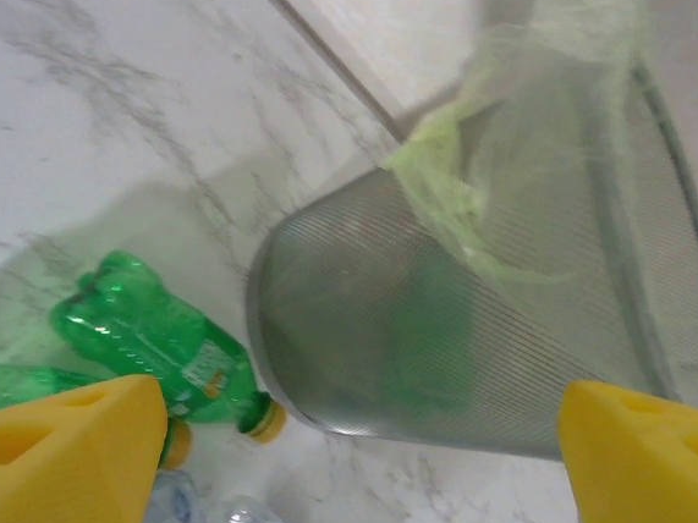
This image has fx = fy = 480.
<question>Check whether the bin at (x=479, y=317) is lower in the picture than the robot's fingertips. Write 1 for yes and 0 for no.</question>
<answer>0</answer>
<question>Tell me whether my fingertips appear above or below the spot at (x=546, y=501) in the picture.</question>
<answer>above</answer>
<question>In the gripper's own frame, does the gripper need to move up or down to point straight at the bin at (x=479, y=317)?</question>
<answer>down</answer>
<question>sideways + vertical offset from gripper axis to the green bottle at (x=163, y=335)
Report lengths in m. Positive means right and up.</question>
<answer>[-0.113, -0.101]</answer>
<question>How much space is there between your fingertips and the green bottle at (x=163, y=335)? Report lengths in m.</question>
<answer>0.208</answer>
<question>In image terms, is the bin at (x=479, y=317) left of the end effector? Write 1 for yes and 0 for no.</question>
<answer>0</answer>
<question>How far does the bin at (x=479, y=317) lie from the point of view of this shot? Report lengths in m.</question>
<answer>0.233</answer>
